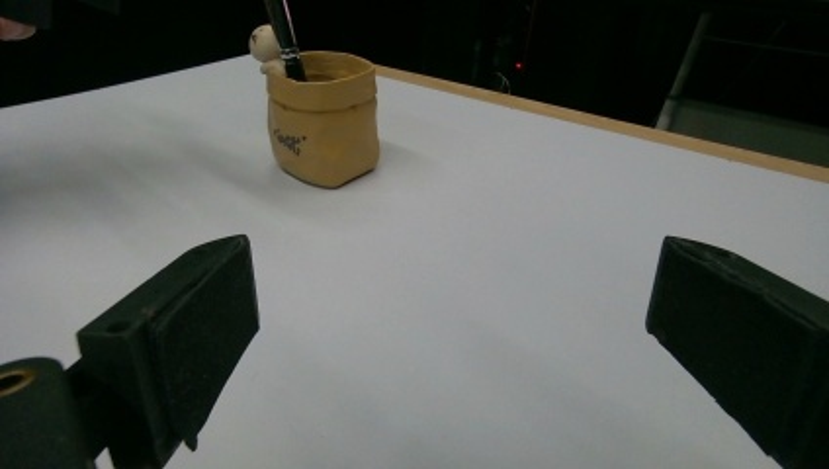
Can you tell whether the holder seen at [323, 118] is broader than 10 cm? No.
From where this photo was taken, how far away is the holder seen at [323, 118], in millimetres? 277 mm.
